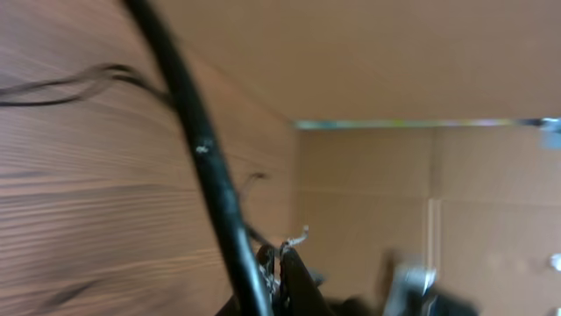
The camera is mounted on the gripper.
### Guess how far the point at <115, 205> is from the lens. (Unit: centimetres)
39.6 cm

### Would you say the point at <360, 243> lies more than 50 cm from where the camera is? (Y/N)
Y

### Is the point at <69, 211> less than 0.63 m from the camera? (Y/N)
Y

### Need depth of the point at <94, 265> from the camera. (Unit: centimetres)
36.9 cm

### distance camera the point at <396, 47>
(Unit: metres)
0.480 m

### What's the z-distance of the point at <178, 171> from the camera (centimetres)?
50.5 cm

